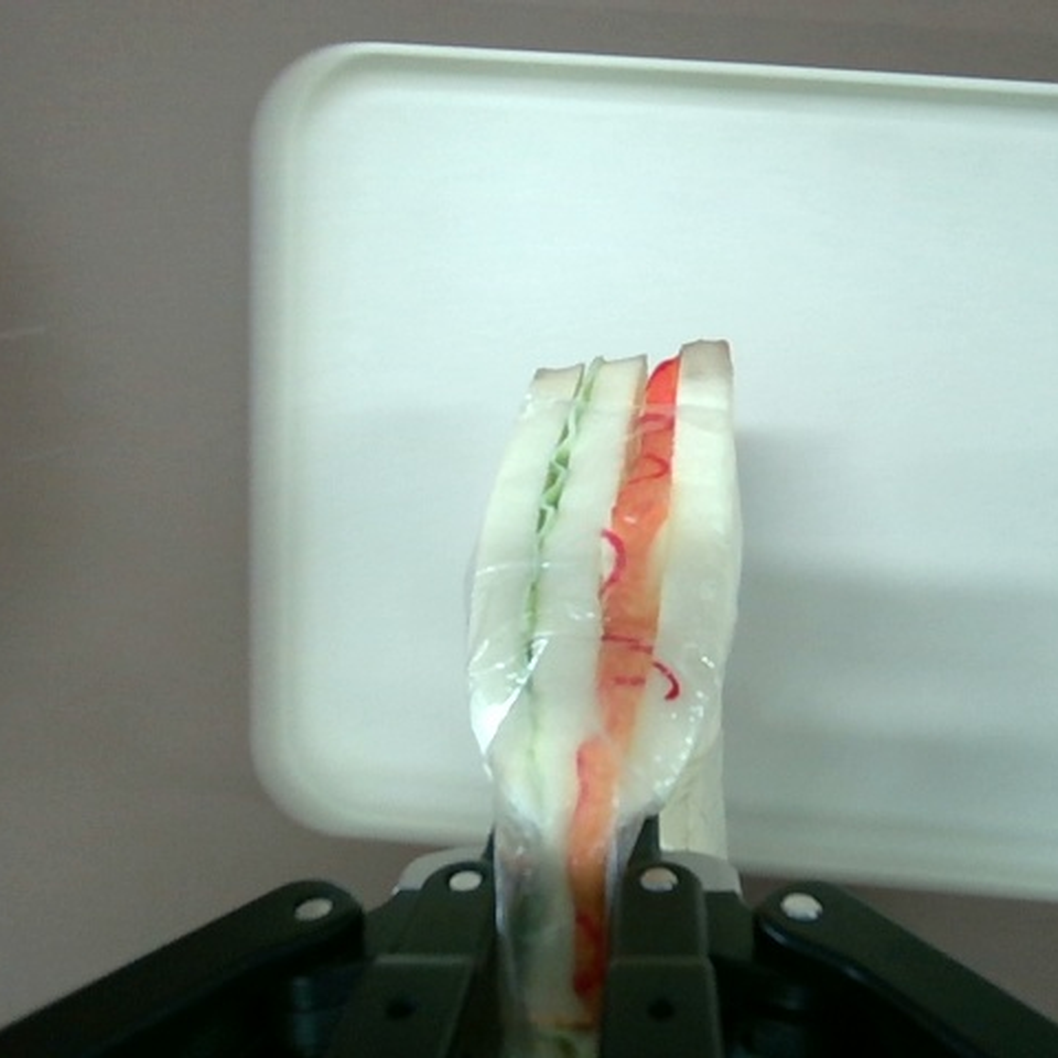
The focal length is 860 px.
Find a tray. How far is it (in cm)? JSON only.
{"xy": [1043, 441], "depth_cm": 28.4}
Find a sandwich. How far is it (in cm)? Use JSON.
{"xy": [609, 638], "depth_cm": 13.6}
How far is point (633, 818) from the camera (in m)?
0.13
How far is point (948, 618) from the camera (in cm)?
29.4
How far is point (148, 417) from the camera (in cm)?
30.2
